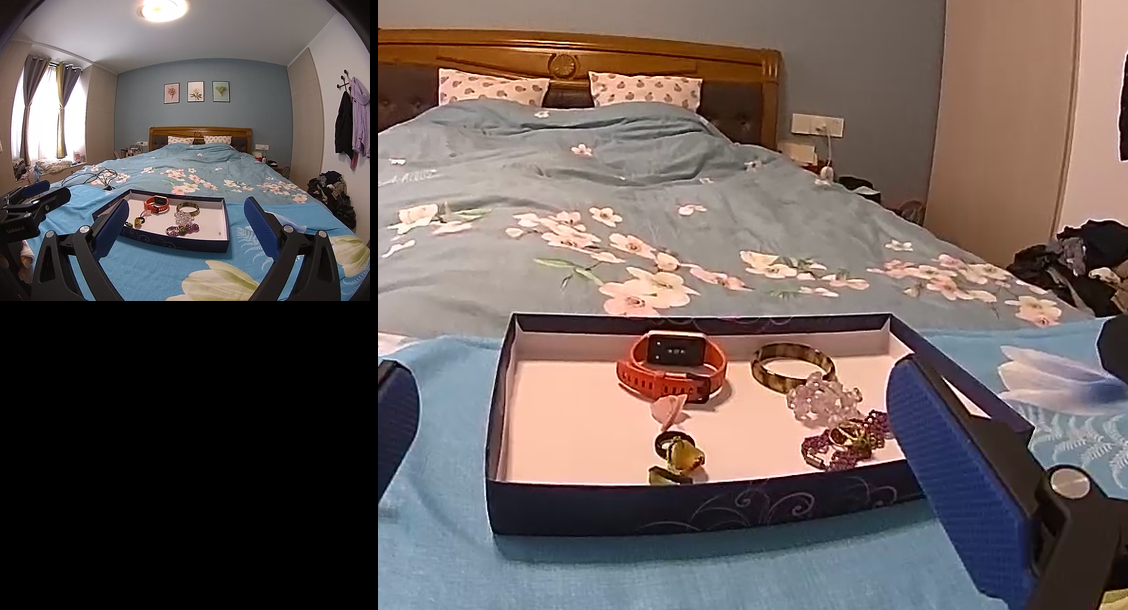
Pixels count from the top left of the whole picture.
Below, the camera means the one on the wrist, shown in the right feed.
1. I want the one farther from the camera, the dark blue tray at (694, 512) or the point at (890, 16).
point at (890, 16)
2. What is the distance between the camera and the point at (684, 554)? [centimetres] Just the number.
24.7
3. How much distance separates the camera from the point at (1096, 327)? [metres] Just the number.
0.571
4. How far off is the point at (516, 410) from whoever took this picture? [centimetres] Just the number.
32.6
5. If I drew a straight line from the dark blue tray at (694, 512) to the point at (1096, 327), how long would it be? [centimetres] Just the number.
51.8
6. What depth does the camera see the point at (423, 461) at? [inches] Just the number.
10.2
